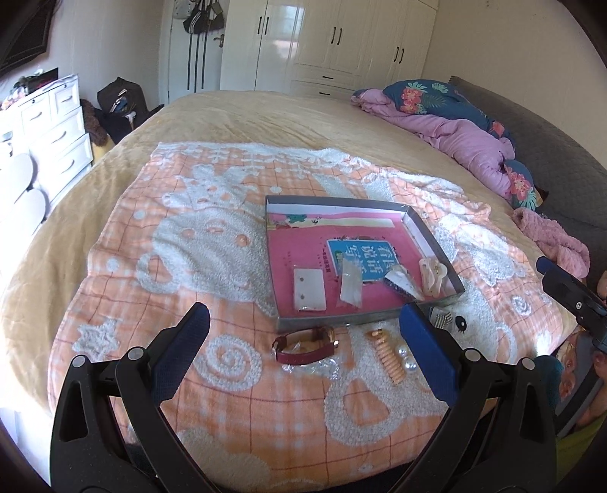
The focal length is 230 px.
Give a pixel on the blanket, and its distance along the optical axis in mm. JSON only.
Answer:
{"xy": [213, 242], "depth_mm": 339}

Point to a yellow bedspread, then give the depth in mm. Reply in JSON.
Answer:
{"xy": [265, 113], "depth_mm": 932}

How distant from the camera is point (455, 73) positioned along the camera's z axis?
5.466 ft

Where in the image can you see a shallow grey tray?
[433, 235]

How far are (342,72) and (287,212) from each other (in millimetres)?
2565

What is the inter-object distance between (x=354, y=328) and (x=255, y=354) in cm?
12.8

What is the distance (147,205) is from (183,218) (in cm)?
8.7

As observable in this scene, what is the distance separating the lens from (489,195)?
79.6 cm

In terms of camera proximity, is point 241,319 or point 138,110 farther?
point 138,110

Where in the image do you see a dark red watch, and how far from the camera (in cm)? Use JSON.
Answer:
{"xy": [305, 345], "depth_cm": 24.7}

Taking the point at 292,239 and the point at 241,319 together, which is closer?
the point at 241,319

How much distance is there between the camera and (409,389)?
221 mm

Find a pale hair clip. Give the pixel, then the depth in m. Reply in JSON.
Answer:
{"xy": [433, 275], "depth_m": 0.326}

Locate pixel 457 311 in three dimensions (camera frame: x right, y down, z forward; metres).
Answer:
(0.260, 0.118, 0.318)

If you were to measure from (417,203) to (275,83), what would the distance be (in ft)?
7.845

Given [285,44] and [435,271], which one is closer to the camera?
[435,271]

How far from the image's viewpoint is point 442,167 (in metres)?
0.872

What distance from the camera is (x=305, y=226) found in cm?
39.9

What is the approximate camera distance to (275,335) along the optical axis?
0.837 ft

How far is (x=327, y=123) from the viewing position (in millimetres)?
960

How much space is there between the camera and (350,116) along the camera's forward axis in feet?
3.967

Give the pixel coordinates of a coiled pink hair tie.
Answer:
(385, 354)

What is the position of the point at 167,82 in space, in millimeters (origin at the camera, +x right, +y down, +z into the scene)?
(-1853, -2172, 2229)
